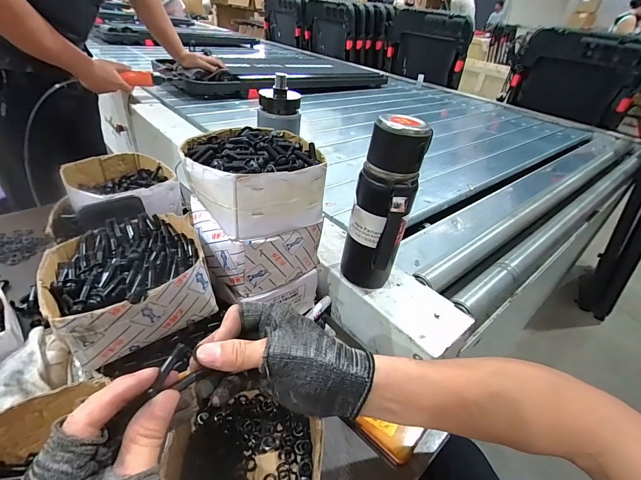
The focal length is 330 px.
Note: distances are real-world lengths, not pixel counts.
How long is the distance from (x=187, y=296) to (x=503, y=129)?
154.8cm

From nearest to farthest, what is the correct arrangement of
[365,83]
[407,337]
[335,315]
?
1. [407,337]
2. [335,315]
3. [365,83]

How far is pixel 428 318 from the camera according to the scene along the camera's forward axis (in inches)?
18.12

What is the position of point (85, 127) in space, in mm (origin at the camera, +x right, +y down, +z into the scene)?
(-835, -401, 1166)

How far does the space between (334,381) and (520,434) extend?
17.2 cm

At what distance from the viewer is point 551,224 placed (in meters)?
0.715

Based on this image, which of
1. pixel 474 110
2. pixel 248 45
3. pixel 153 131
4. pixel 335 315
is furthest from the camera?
pixel 248 45

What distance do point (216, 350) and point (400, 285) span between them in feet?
1.055

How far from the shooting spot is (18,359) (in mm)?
368

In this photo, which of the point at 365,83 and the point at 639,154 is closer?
the point at 639,154

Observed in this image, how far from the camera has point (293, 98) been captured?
1.793 feet

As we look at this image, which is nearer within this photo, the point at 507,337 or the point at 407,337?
the point at 407,337

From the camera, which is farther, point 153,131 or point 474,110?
point 474,110

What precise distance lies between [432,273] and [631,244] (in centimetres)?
157.2

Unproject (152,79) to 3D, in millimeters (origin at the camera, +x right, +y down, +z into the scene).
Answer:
(-571, -546, 1115)

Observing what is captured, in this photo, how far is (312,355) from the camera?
0.257 m

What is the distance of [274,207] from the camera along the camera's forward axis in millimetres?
366

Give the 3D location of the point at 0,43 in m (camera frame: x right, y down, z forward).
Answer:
(-0.856, -0.526, 0.879)

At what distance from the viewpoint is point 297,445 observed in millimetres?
359

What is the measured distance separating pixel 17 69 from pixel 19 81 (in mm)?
32

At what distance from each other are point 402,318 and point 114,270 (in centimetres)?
35.3

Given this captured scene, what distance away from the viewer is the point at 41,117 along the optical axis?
1019 mm

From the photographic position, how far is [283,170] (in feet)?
1.159
